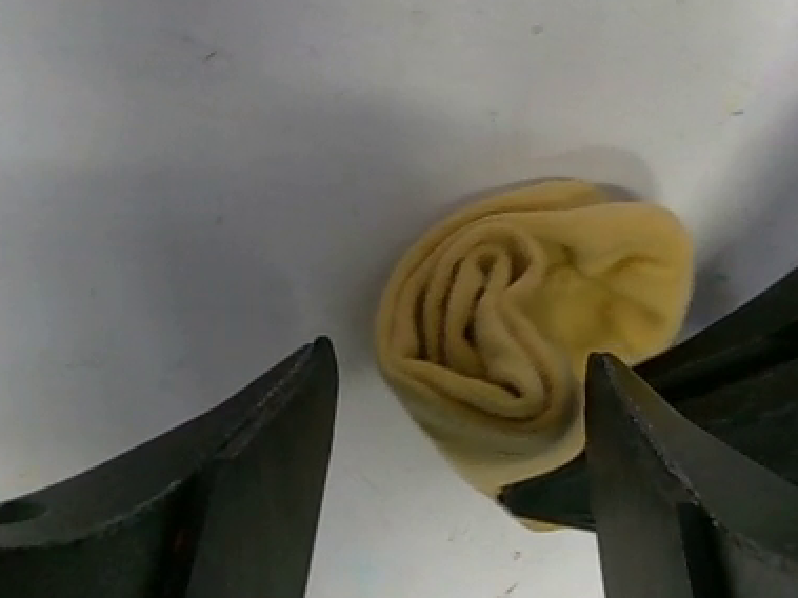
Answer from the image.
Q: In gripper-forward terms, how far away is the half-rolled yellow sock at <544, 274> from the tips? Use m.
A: 0.023 meters
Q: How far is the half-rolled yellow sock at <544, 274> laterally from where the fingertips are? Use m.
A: 0.016 meters right
